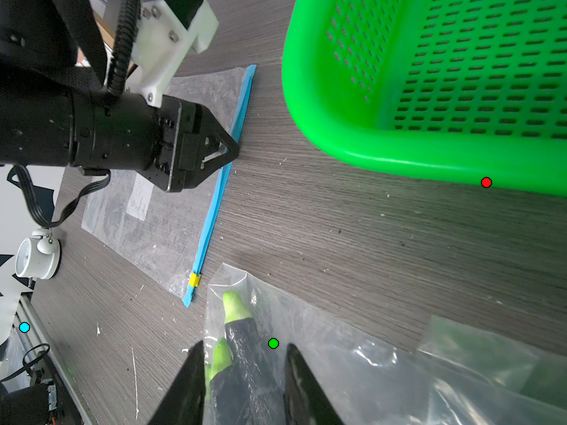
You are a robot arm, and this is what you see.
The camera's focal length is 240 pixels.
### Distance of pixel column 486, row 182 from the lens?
94 mm

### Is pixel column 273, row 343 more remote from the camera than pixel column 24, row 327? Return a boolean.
false

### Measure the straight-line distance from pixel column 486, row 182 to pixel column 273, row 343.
180 mm

